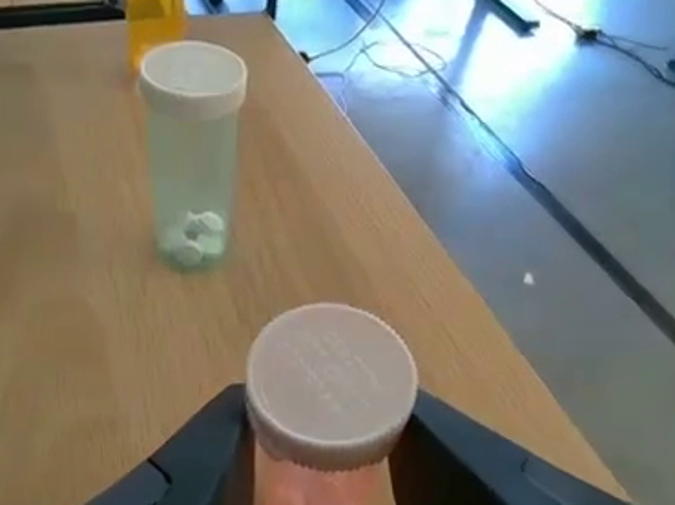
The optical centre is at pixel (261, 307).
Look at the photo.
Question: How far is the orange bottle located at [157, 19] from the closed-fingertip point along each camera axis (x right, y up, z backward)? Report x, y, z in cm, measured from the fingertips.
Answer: (-5.5, 12.9, -11.8)

